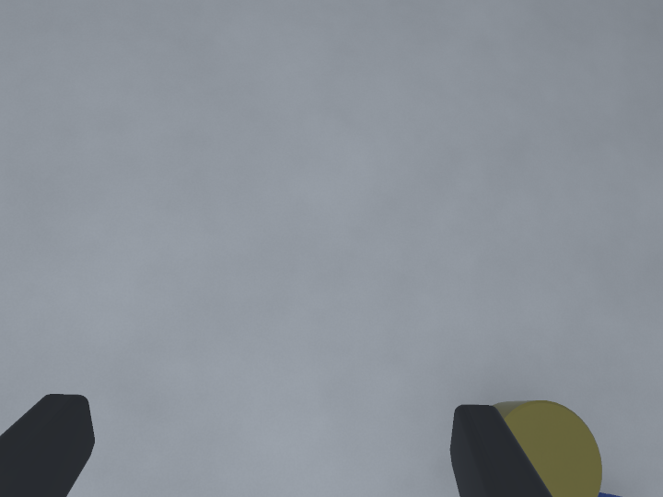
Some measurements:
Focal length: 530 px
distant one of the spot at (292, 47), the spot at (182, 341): the spot at (292, 47)
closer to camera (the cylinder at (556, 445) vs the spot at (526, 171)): the cylinder at (556, 445)
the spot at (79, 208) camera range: 9.1 in
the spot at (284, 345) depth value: 9.1 in
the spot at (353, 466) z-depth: 8.7 in
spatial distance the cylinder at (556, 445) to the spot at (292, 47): 8.9 in
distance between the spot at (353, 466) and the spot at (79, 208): 6.4 in
